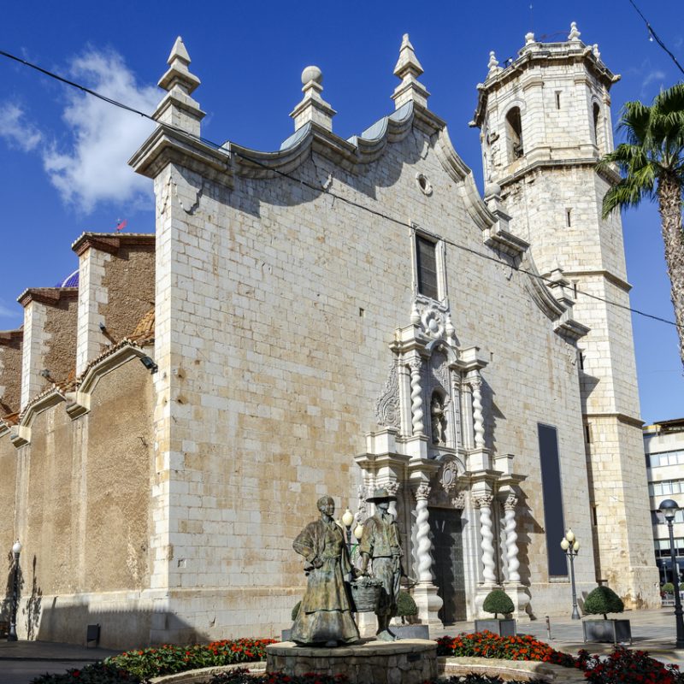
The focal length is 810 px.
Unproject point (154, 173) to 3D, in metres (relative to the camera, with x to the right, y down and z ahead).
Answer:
(-4.10, -3.67, 17.75)

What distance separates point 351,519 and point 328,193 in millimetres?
8486

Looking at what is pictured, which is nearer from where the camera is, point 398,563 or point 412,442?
point 398,563

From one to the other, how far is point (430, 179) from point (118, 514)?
44.8ft

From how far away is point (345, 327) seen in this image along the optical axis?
2011cm

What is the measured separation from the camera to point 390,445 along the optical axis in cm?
1959

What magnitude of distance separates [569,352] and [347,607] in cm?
1985

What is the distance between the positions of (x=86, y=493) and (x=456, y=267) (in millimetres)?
12415

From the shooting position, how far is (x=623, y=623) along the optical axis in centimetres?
1562

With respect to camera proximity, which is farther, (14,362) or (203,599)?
(14,362)

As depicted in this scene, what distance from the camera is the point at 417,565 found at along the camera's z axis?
19625mm

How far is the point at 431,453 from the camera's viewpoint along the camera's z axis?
21.0m

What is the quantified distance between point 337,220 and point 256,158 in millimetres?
3001

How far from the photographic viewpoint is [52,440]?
20.9 metres

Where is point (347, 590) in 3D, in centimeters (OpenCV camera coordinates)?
(7, 322, 1055)

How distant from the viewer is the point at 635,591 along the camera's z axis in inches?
1121

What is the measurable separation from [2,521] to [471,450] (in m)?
13.6

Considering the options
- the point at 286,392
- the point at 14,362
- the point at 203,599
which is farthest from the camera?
the point at 14,362

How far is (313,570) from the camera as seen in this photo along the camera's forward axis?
34.5 ft

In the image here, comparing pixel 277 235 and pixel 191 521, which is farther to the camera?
pixel 277 235

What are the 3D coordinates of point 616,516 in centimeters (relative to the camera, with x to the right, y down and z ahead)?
(986, 629, 2923)

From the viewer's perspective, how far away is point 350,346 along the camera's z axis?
65.8 ft

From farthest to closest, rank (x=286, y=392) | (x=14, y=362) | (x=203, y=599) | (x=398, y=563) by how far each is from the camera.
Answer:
(x=14, y=362) → (x=286, y=392) → (x=203, y=599) → (x=398, y=563)
